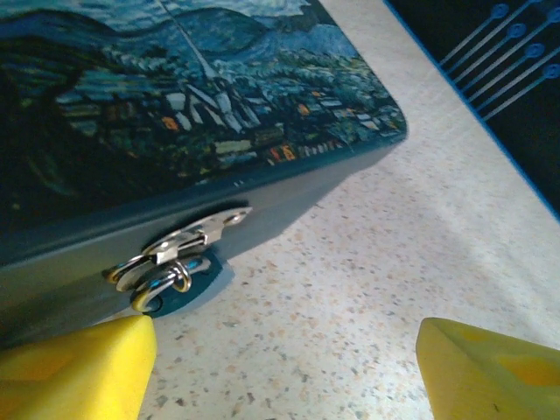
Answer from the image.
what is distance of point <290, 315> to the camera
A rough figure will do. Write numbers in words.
fourteen centimetres
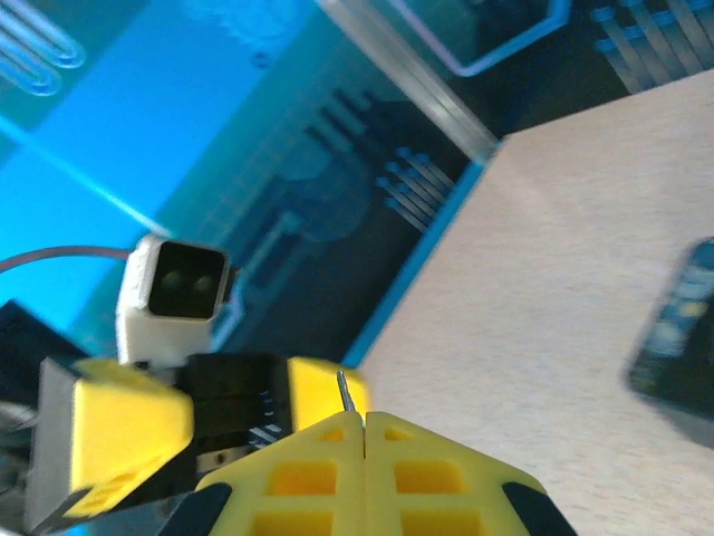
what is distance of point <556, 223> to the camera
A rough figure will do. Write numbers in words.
fifty-seven centimetres
